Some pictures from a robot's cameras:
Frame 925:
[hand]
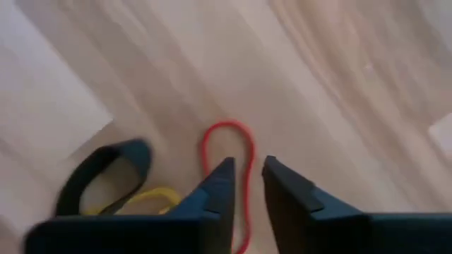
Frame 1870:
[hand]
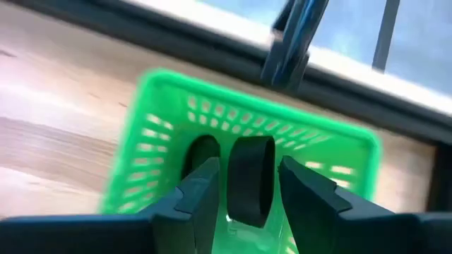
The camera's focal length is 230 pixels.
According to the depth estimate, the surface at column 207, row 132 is 147 mm from the camera.
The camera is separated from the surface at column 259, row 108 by 103 mm.
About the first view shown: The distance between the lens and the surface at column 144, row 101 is 122 mm.
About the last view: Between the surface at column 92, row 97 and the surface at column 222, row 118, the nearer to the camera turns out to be the surface at column 222, row 118.
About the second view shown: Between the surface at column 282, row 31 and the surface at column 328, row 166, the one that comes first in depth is the surface at column 328, row 166.
